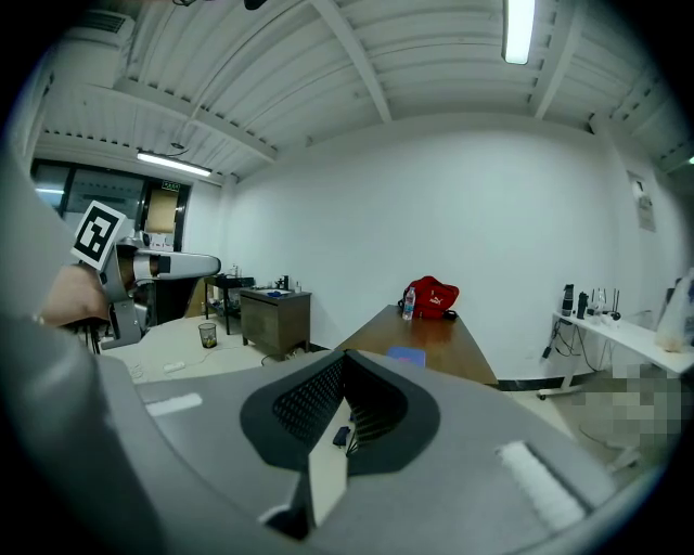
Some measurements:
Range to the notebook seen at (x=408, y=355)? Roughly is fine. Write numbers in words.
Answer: two feet
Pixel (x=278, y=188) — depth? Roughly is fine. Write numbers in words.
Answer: seven feet
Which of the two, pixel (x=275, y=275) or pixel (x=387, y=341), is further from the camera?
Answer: pixel (x=275, y=275)
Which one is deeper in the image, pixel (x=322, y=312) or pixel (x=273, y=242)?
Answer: pixel (x=273, y=242)
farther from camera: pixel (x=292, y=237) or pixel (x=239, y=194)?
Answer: pixel (x=239, y=194)
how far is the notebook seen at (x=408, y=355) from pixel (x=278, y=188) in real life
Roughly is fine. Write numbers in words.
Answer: eight feet
